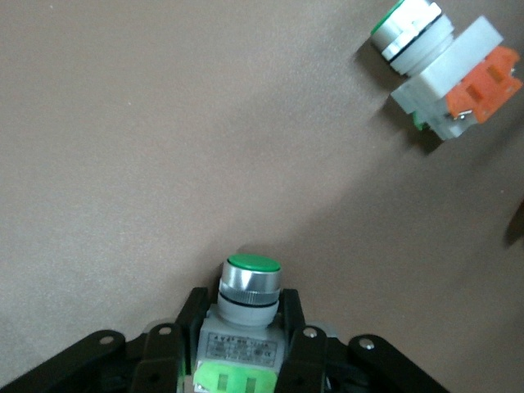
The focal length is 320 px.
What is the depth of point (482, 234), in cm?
16.4
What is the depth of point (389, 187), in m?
0.161
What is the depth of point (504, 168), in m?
0.163
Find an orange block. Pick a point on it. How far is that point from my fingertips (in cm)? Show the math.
Where the fingertips would meet: at (244, 320), depth ≈ 16.4 cm
Orange block: at (490, 85), depth ≈ 13.1 cm
Forward = object depth - fingertip depth = 13.1 - 16.4 = -3.3 cm
Right of the fingertips ≈ 10.4 cm
Down from the fingertips ≈ -11.0 cm
Distance = √(forward² + right² + down²) = √((-3.3)² + 10.4² + (-11.0)²) = 15.5 cm
